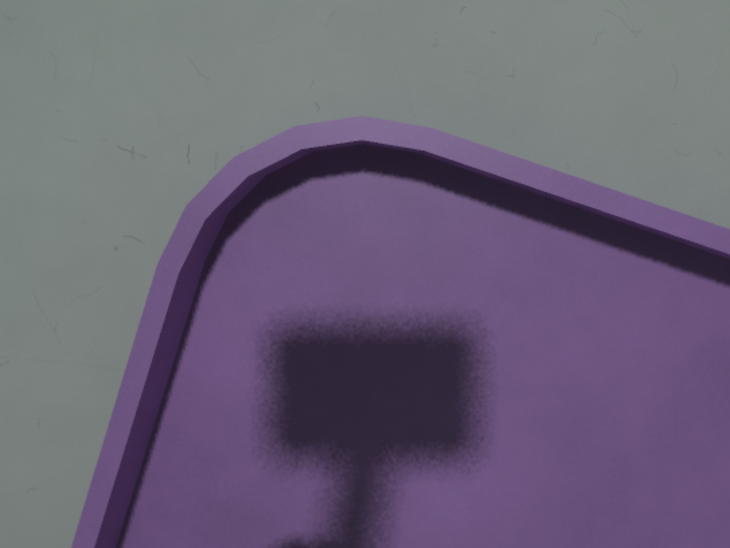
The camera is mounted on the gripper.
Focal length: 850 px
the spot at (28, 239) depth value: 250 millimeters
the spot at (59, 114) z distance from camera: 245 millimeters
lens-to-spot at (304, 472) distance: 254 millimeters
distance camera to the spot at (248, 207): 244 millimeters
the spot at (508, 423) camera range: 251 millimeters
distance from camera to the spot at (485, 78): 242 millimeters
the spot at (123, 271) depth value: 250 millimeters
